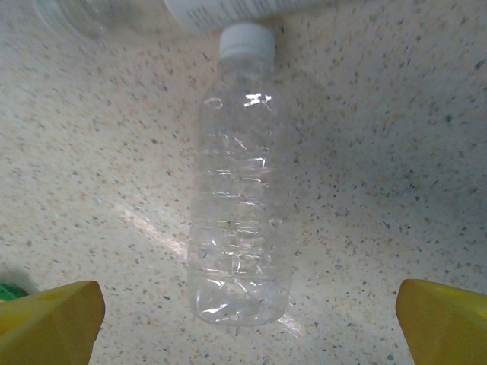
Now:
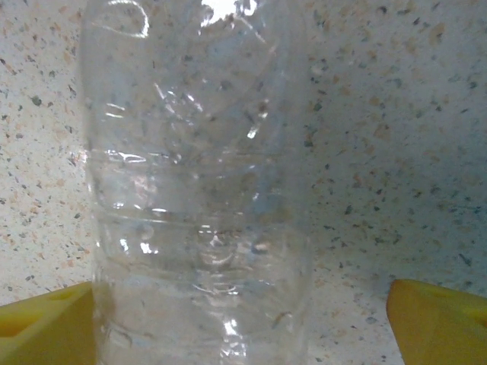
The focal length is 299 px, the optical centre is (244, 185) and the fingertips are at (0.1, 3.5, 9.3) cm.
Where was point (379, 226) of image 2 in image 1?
[336, 205]
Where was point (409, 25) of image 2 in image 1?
[340, 104]
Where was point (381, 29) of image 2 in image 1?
[328, 106]
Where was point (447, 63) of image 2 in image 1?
[360, 121]
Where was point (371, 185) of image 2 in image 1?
[330, 182]
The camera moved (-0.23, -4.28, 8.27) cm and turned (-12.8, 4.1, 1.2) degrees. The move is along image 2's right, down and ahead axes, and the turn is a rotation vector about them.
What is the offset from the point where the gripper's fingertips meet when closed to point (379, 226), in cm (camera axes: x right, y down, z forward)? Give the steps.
Match in image 1: (336, 205)
Lens distortion: small
Corrected for the turn = (336, 205) rotated by (12.8, -4.1, -1.2) degrees = (314, 136)
Disparity in y = 136 - 226 = -90 px
Pixels from centre = 136 - 185 = -49 px
Depth = (focal length * move down - pixels from centre * move ahead) / disparity = (299 * (-4.28) - (-49) * 8.27) / (-90) = (-1279.72 - (-405.23)) / (-90) = -874.49 / (-90) = 9.7 cm
Right of the camera = (x - centre x) * depth / focal length = (379 - 244) * 9.7 / 299 = 4.4 cm
Down from the camera = (y - centre y) * depth / focal length = (226 - 185) * 9.7 / 299 = 1.3 cm
From the fingertips = (right, down, depth) - fingertips = (4.4, 1.3, 9.7) - (0.1, 3.5, 9.3) = (4.3, -2.2, 0.4) cm
Between the fingers? maybe
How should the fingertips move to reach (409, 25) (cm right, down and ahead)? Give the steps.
Match in image 1: (340, 104)
Lens distortion: small
Corrected for the turn = (340, 104) rotated by (12.8, -4.1, -1.2) degrees = (322, 27)
Disparity in x = 322 - 409 = -87 px
Pixels from centre = 322 - 244 = 78 px
Depth = (focal length * move right - pixels from centre * move ahead) / disparity = (299 * (-0.23) - 78 * 8.27) / (-87) = (-68.77 - 645.06) / (-87) = -713.83 / (-87) = 8.2 cm
Right of the camera = (x - centre x) * depth / focal length = (409 - 244) * 8.2 / 299 = 4.5 cm
Down from the camera = (y - centre y) * depth / focal length = (25 - 185) * 8.2 / 299 = -4.4 cm
From the fingertips = (right, down, depth) - fingertips = (4.5, -4.4, 8.2) - (0.1, 3.5, 9.3) = (4.4, -7.9, -1.1) cm
Between the fingers? no
